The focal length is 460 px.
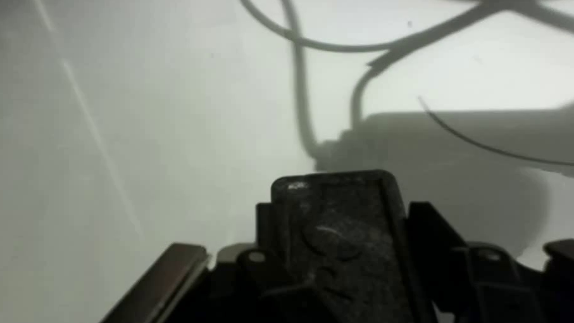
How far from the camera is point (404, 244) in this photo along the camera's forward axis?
15.6 centimetres

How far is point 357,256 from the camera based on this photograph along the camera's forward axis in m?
0.154

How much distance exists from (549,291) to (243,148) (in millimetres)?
216

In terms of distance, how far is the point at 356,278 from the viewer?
0.488 ft

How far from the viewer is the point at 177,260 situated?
115 millimetres

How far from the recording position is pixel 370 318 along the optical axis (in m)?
0.141

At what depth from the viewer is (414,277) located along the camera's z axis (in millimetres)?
147

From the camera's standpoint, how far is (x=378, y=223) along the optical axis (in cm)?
16.3

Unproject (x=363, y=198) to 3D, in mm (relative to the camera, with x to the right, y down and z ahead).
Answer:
(28, 14, 170)

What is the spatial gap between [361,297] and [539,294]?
0.049m

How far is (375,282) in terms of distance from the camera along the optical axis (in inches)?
5.83

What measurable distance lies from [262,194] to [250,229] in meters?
0.025

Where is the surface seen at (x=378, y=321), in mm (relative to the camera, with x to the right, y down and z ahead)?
(28, 49, 140)

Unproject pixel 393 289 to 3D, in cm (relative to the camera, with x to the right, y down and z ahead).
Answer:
(3.3, 4.0, 14.6)

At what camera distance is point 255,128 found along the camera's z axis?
1.047 ft
